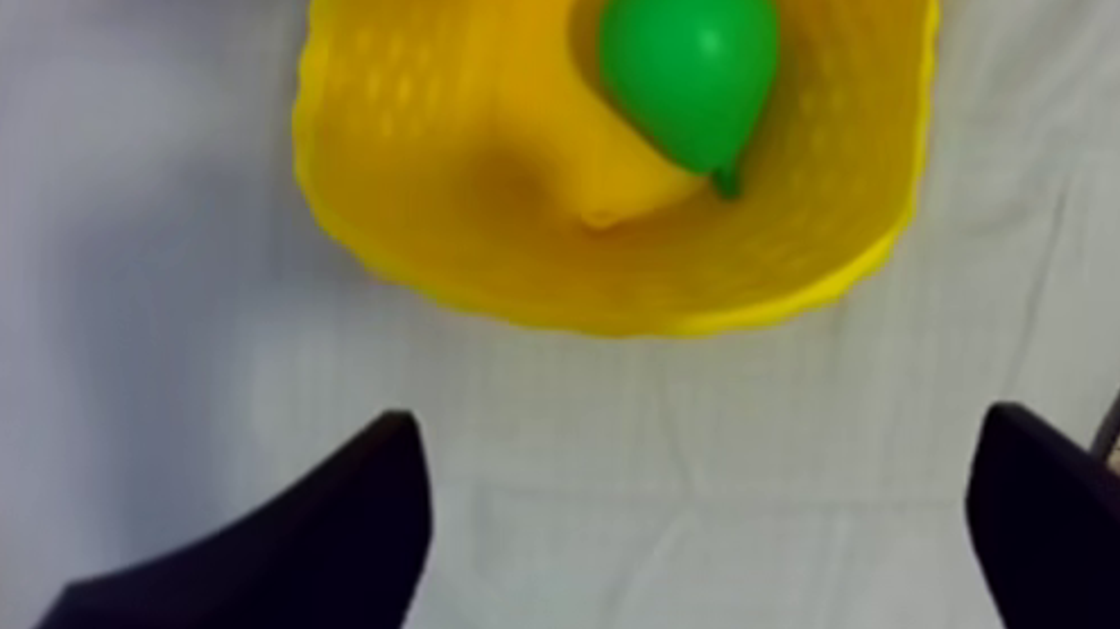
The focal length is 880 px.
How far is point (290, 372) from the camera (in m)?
0.360
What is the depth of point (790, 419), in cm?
37.9
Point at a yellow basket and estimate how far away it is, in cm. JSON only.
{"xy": [406, 186], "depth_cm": 29.4}
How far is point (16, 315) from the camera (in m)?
0.345
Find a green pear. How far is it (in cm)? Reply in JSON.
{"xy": [691, 57], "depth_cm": 29.7}
